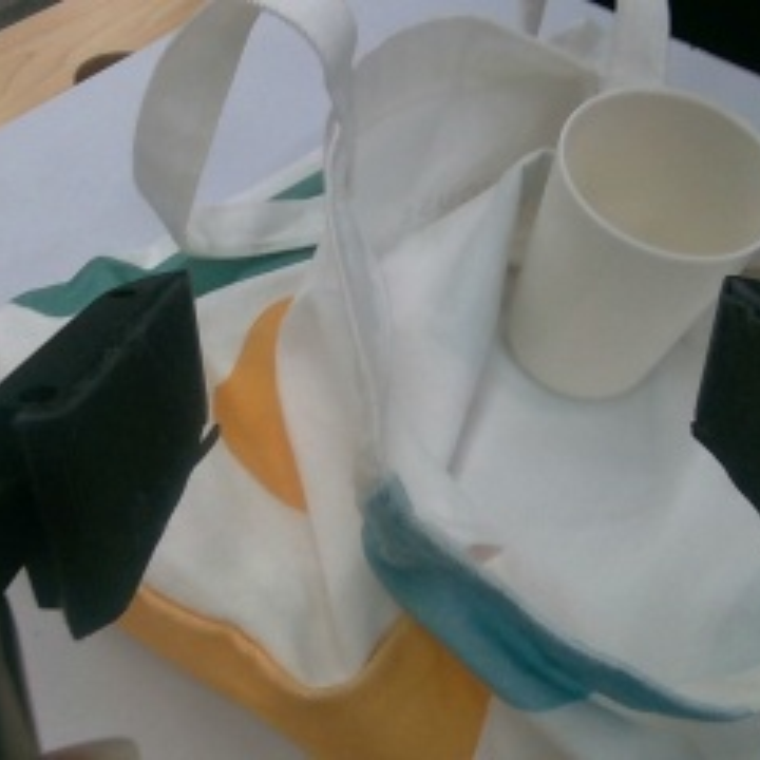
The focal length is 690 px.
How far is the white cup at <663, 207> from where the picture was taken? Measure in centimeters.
around 25.6 cm
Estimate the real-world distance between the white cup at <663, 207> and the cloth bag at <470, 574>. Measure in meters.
around 0.178 m
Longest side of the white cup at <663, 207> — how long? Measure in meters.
around 0.112 m
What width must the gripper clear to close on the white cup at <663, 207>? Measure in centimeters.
around 6.8 cm
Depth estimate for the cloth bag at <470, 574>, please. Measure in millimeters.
around 138 mm
